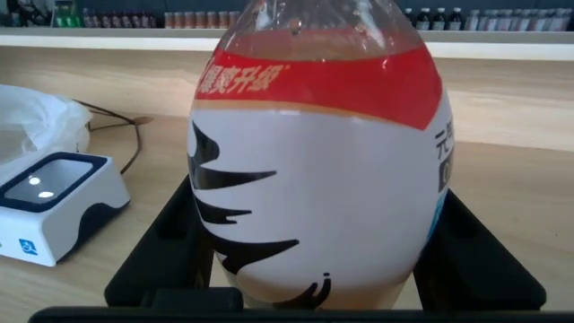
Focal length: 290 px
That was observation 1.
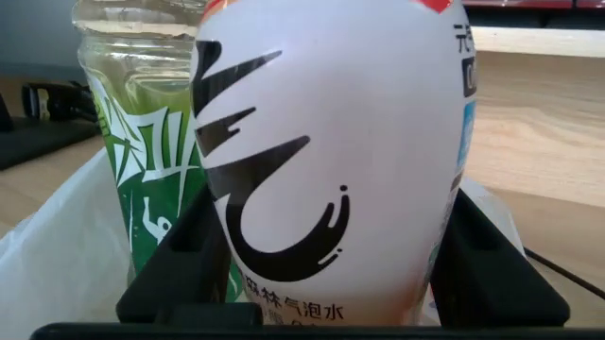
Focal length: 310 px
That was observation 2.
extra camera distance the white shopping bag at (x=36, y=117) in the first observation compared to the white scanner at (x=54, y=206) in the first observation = 24.3 cm
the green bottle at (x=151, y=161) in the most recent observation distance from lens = 13.1 cm
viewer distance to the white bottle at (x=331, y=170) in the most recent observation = 6.3 cm
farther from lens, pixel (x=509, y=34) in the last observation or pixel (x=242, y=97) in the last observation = Pixel (x=509, y=34) in the last observation
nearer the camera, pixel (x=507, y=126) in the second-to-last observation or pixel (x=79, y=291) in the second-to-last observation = Pixel (x=79, y=291) in the second-to-last observation
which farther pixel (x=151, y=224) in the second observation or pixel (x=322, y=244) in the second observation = Pixel (x=151, y=224) in the second observation
